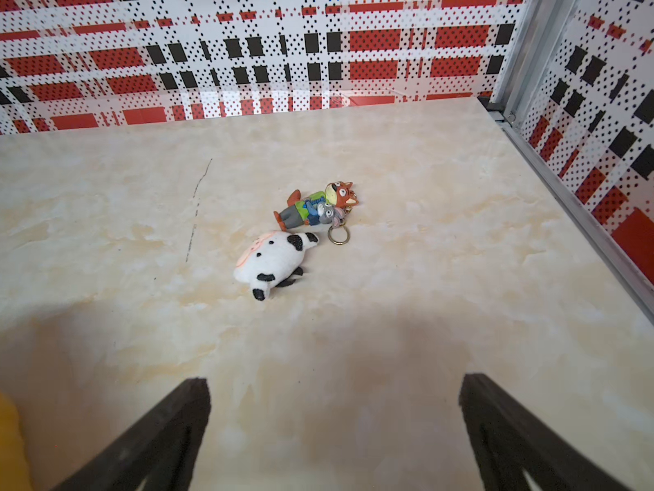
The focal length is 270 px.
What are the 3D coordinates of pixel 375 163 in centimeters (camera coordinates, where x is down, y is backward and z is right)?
(-9.0, -32.2, 5.7)

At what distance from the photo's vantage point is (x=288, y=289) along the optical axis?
222mm

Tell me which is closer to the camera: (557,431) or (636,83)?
(557,431)

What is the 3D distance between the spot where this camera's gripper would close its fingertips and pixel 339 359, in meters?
0.095

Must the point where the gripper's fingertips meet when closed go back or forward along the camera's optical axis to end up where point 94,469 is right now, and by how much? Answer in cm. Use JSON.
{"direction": "back", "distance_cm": 3.4}

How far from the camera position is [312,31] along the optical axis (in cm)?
36.4

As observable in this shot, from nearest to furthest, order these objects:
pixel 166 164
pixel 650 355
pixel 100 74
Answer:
pixel 650 355 → pixel 166 164 → pixel 100 74

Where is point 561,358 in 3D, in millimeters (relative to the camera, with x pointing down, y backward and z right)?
(69, -180, 155)

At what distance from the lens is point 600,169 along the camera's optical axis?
0.291 metres

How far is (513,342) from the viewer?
188 mm

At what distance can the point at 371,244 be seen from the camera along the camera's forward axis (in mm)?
247

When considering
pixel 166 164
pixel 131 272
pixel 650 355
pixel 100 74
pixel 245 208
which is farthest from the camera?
pixel 100 74

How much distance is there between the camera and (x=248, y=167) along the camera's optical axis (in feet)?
1.094

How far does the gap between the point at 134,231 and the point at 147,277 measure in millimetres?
65

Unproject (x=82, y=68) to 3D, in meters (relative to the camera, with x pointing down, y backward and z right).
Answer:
(-0.236, -0.396, -0.350)

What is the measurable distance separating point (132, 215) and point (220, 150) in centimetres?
12.9

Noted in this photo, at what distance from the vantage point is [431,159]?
0.320 meters

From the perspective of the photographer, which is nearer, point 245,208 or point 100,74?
point 245,208

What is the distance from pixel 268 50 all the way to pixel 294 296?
34.0 cm

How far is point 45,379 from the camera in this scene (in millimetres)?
189

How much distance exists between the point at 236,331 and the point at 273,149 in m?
0.232

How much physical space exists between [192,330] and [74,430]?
7.9cm

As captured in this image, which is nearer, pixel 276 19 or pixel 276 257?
pixel 276 257

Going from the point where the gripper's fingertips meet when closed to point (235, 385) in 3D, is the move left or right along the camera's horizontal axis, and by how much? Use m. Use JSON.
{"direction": "left", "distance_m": 0.061}

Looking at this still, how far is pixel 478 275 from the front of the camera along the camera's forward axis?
8.75 inches

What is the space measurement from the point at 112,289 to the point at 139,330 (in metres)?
0.052

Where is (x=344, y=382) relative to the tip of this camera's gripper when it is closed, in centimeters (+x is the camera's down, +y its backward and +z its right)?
(3.3, -8.3, 1.0)
